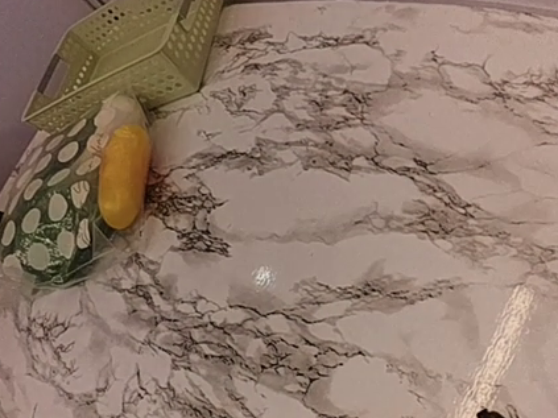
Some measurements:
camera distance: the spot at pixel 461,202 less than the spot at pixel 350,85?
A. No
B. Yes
B
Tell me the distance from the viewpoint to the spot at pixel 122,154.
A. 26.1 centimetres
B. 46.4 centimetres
B
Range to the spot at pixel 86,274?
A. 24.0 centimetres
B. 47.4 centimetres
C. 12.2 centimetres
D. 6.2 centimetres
B
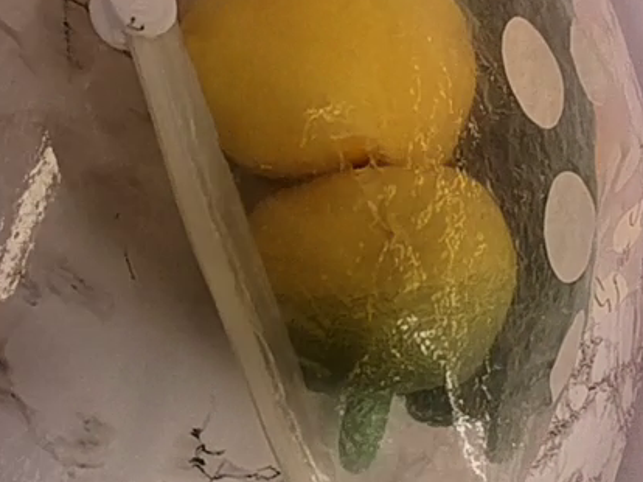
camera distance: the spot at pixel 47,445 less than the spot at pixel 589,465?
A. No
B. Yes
B
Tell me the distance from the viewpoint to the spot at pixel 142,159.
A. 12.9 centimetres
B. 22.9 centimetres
A
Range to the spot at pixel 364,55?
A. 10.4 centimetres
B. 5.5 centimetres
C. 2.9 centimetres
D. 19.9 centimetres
A
